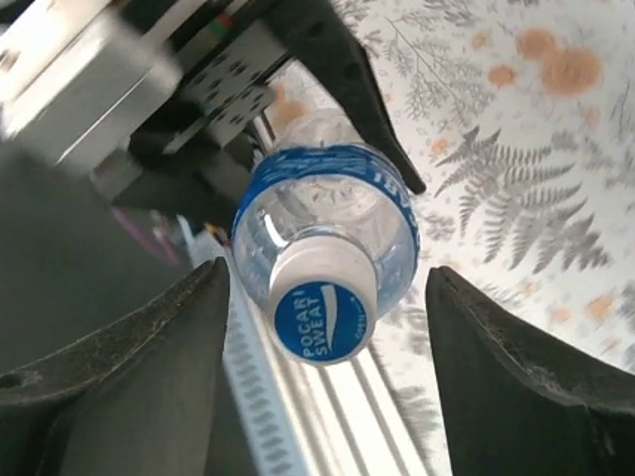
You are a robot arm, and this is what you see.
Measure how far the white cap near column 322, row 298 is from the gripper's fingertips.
6 millimeters
